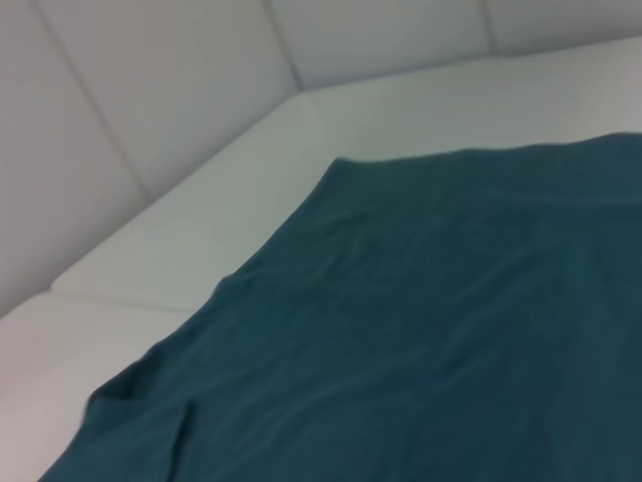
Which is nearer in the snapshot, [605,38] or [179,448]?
[179,448]

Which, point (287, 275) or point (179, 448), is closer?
point (179, 448)

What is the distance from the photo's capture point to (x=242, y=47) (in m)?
1.049

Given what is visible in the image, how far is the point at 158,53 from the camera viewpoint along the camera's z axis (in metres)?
0.934

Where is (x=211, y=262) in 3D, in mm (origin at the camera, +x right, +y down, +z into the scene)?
(-127, 21, 668)

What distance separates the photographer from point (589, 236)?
1.519ft

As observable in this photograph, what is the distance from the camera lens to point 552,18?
82.6 centimetres

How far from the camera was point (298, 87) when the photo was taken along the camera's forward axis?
114.8cm

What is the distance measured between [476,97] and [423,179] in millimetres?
217

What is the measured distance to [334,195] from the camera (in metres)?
0.675

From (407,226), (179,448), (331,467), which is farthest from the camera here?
(407,226)

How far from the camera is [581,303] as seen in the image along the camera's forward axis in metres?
0.404

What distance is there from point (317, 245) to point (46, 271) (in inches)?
17.22

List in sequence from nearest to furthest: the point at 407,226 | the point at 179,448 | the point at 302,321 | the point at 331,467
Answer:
the point at 331,467 → the point at 179,448 → the point at 302,321 → the point at 407,226

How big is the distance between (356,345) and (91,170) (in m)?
0.577

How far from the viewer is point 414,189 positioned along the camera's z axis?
62.8 cm

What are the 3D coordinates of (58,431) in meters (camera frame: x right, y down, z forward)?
(-0.219, 0.153, 0.501)

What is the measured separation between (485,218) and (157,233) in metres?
0.447

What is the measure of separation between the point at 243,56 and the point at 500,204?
65.6 centimetres

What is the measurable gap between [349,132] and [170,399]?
50.5 cm

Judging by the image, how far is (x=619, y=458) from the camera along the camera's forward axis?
303 mm

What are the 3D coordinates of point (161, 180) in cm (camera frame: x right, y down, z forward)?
(-25.9, -10.0, 95.6)

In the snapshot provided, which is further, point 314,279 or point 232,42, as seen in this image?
point 232,42
